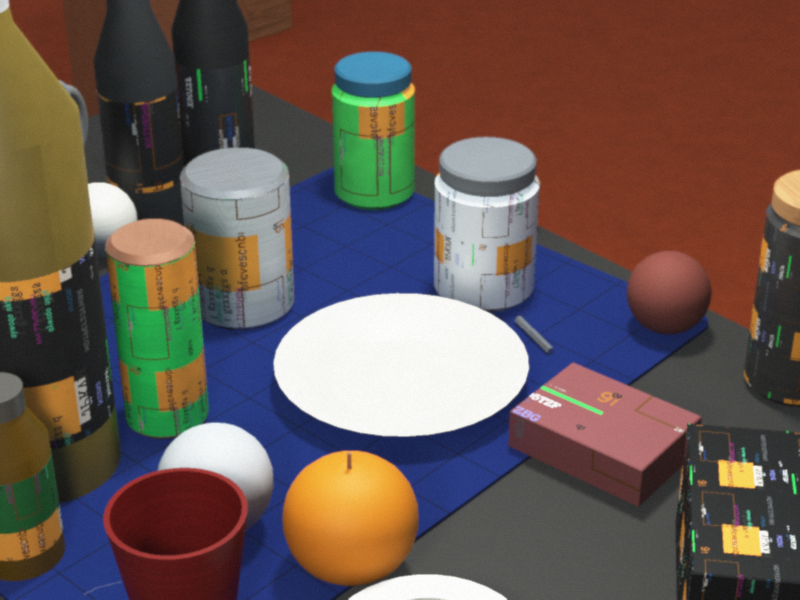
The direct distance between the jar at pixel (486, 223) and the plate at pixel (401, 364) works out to 11 cm.
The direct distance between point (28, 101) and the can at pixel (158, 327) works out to 18 cm.
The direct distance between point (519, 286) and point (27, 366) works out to 37 cm.
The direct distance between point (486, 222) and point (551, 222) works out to 206 cm.
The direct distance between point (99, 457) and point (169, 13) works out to 219 cm.
